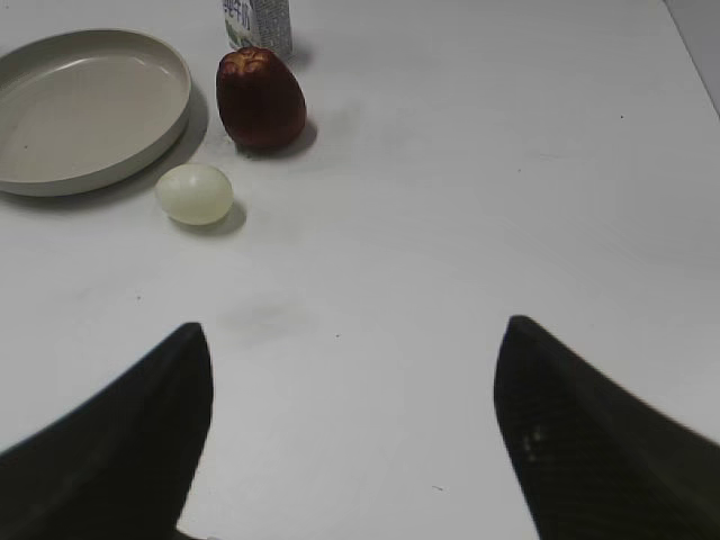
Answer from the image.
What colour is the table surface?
The table surface is white.
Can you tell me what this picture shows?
A white tabletop holds a round plate, a dark red fruit-like object, a small pale rounded object and part of a printed item, with two dark gripper fingers in the foreground.
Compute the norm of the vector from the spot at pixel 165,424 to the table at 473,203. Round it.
Straight line: 14 inches.
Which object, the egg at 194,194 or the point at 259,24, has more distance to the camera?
The point at 259,24 is further away.
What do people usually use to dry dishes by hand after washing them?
A dish towel.
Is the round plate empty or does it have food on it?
It looks empty.
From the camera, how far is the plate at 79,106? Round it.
Somewhere near 19 inches.
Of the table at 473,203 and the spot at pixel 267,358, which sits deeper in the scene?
That's the table at 473,203.
